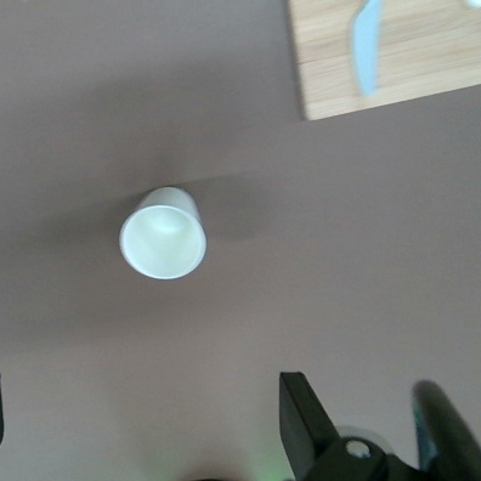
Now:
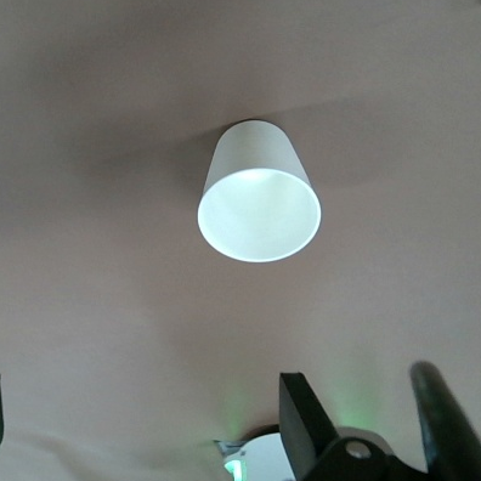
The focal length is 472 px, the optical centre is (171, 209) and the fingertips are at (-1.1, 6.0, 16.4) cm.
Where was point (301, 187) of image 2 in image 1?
[195, 227]
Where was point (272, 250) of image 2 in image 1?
[176, 271]
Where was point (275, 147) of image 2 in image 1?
[179, 201]
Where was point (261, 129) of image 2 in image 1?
[172, 191]
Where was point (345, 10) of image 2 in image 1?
[222, 115]
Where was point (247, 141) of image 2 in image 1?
[159, 196]
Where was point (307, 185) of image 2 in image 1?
[199, 224]
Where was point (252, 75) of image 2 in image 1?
[166, 156]
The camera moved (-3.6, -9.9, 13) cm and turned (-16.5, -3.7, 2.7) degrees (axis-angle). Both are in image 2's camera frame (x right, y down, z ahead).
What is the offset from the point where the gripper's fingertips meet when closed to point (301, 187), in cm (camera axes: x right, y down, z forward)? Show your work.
Same point in image 1: (195, 227)
Lens distortion: small
Corrected for the turn = (195, 227) rotated by (16.5, 3.7, -2.7) degrees = (225, 86)
Shift in y = 86 - 187 = -101 px
Pixels from centre = 86 - 209 = -123 px
Depth = (focal length × move down - pixels from centre × move ahead) / shift = (472 × (-9.9) - (-123) × 13) / (-101) = (-4672.8 - (-1599)) / (-101) = -3073.8 / (-101) = 30.4 cm
Right of the camera = (x - centre x) × depth / focal length = (301 - 171) × 30.4 / 472 = 8.4 cm
Down from the camera = (y - centre y) × depth / focal length = (187 - 209) × 30.4 / 472 = -1.4 cm
Offset = (right, down, depth) - fingertips = (8.4, -1.4, 30.4) - (-1.1, 6.0, 16.4) = (9.5, -7.4, 14.0) cm
If I closed now, would that point be between the fingertips? no
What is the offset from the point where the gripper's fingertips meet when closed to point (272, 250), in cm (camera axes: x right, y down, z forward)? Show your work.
Same point in image 1: (176, 271)
Lens distortion: small
Corrected for the turn = (176, 271) rotated by (16.5, 3.7, -2.7) degrees = (207, 133)
Shift in y = 133 - 250 = -117 px
Pixels from centre = 133 - 209 = -76 px
Depth = (focal length × move down - pixels from centre × move ahead) / shift = (472 × (-9.9) - (-76) × 13) / (-117) = (-4672.8 - (-988)) / (-117) = -3684.8 / (-117) = 31.5 cm
Right of the camera = (x - centre x) × depth / focal length = (272 - 171) × 31.5 / 472 = 6.7 cm
Down from the camera = (y - centre y) × depth / focal length = (250 - 209) × 31.5 / 472 = 2.7 cm
Offset = (right, down, depth) - fingertips = (6.7, 2.7, 31.5) - (-1.1, 6.0, 16.4) = (7.8, -3.3, 15.1) cm
If I closed now, would that point be between the fingertips? no
